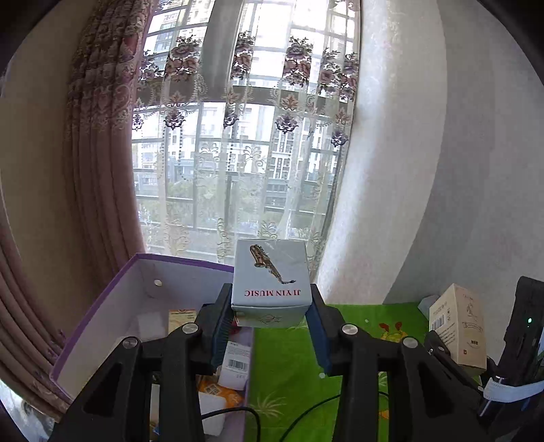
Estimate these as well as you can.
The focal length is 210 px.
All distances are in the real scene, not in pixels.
Query: The point at (x=328, y=97) and the point at (x=279, y=185): distance? Roughly is fine.
Result: 344 mm
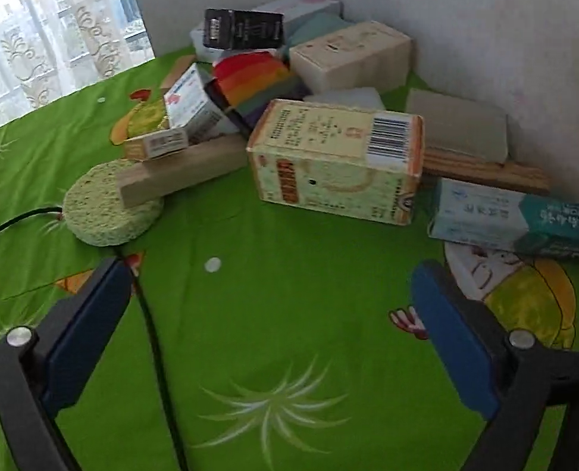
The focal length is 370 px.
Query: The point at (x=357, y=295) and the point at (x=327, y=108): distance? Roughly is fine.
Result: 115 mm
